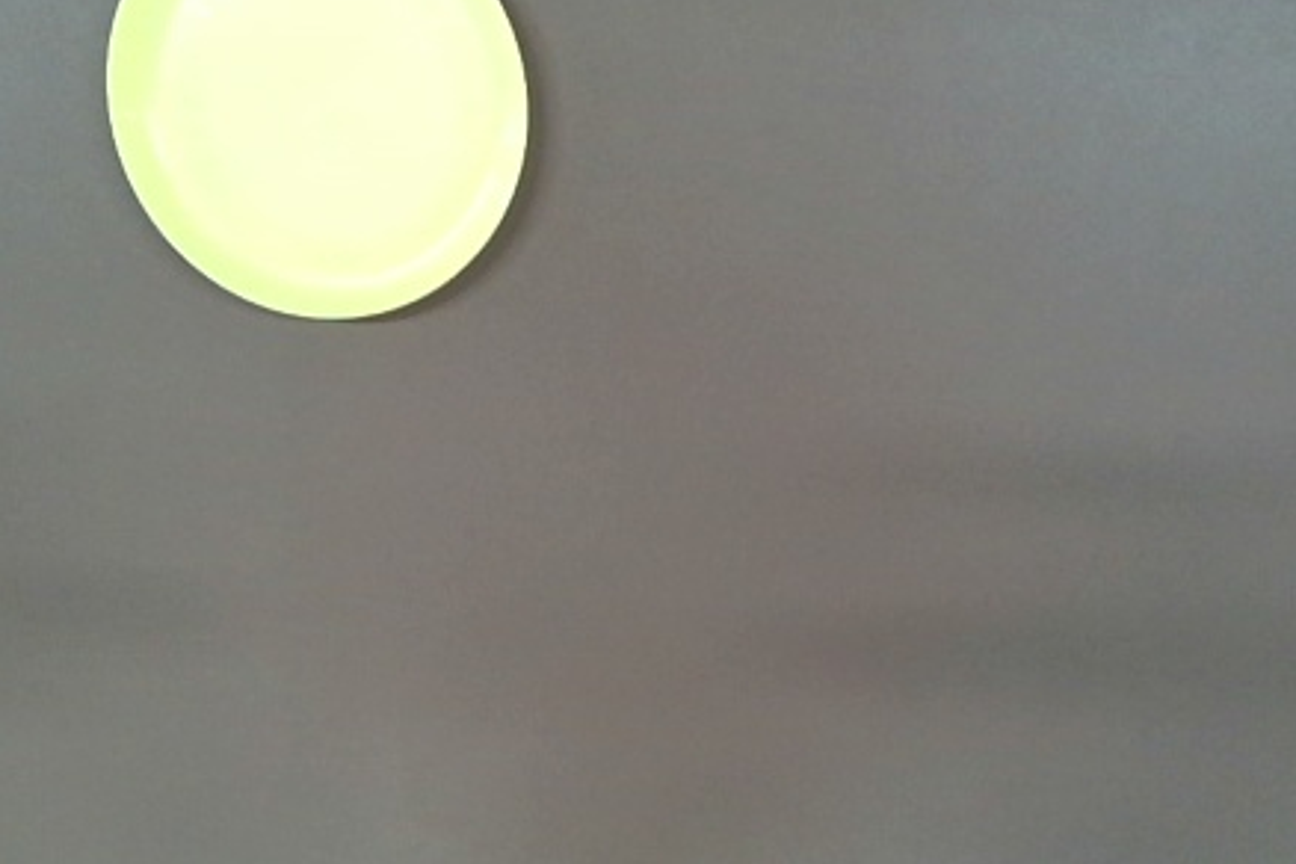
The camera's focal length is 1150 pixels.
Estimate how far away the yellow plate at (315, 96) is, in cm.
51.8
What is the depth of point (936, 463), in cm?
57.9
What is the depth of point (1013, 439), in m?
0.575
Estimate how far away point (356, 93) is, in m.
0.518
